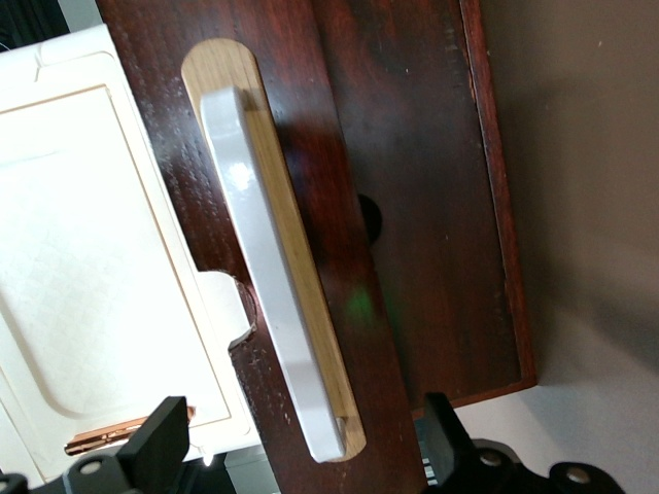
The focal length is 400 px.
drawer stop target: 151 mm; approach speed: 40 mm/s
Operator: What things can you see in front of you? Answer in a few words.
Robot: Dark wooden furniture, handle, white panel, wall
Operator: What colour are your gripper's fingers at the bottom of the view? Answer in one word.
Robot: Black
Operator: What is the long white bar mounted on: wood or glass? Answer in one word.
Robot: Wood
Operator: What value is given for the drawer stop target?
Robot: 151 mm
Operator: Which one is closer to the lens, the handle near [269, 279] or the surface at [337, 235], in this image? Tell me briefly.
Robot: The handle near [269, 279] is nearer the lens.
